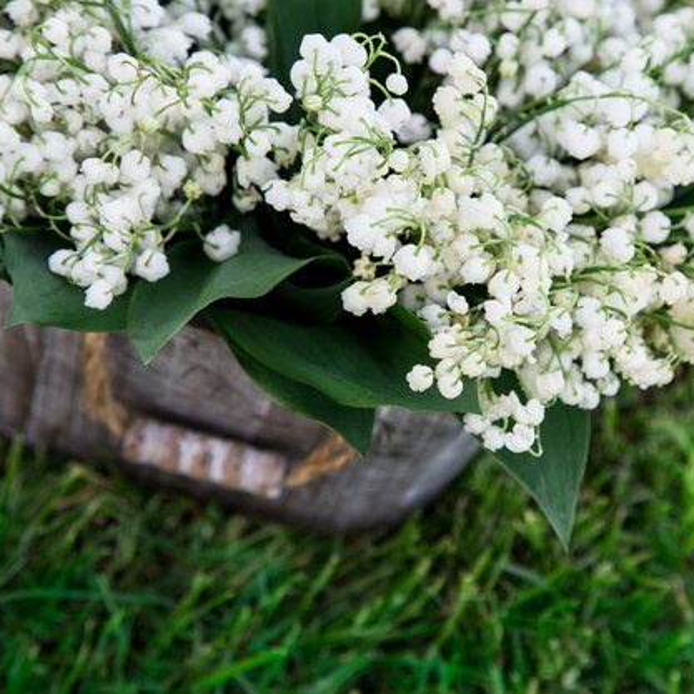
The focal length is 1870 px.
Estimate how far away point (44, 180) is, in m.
0.73
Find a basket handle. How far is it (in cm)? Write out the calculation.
Location: (198, 443)
Edges: (85, 396), (332, 473)
Apparent size = sqrt((332 - 85)^2 + (473 - 396)^2) = 259 px
Physical size: about 12.3 cm
Depth = focal length * physical size / apparent size = 1870 * 12.3 / 259 = 88.8 cm
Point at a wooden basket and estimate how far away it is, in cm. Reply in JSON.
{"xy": [193, 418], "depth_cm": 88.7}
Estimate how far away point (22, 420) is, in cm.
98.0
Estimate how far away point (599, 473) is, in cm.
105.5
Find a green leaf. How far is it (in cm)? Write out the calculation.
Location: (340, 358)
Edges: (213, 322), (473, 395)
Apparent size = sqrt((473 - 213)^2 + (395 - 322)^2) = 270 px
Physical size: about 10.8 cm
Depth = focal length * physical size / apparent size = 1870 * 10.8 / 270 = 74.8 cm
